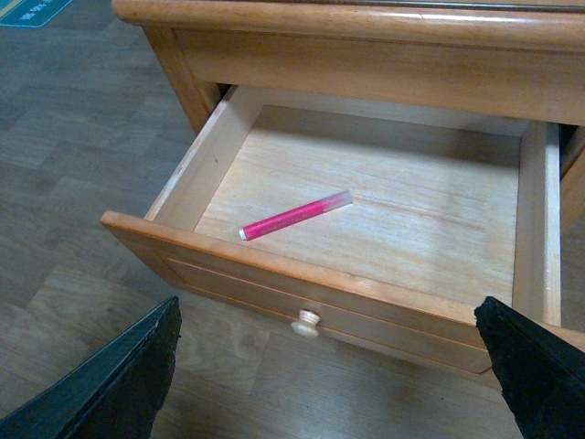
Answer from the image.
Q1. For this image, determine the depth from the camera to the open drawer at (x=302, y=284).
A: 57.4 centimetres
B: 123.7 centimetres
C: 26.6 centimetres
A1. C

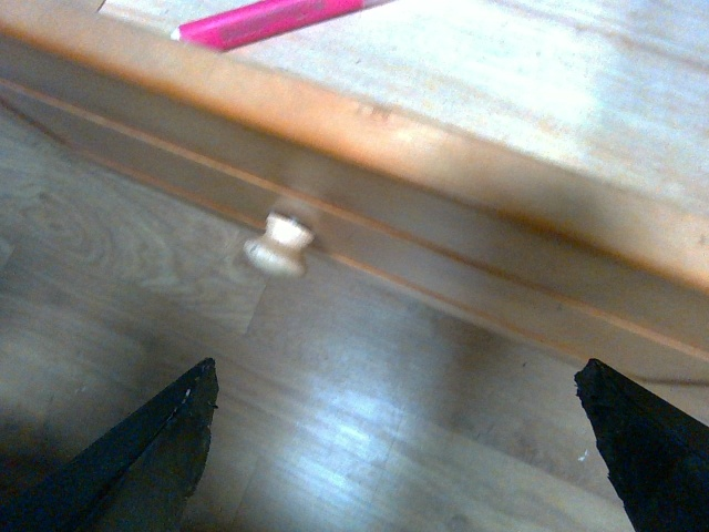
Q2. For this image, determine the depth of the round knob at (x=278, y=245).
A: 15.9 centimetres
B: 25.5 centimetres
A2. A

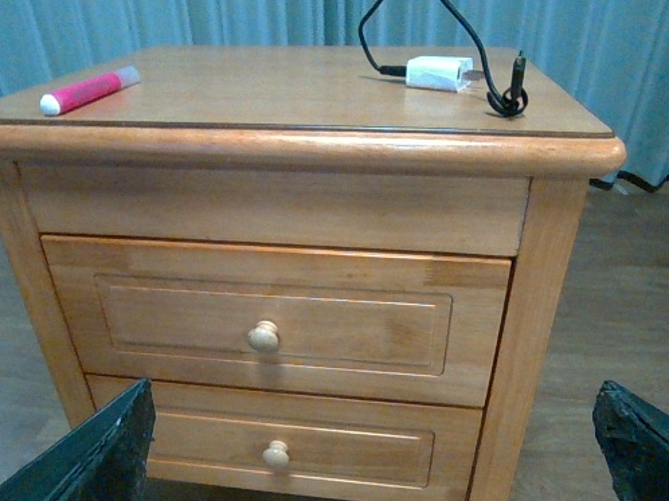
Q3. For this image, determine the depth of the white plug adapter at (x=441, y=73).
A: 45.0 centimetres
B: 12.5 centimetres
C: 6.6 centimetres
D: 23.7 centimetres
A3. A

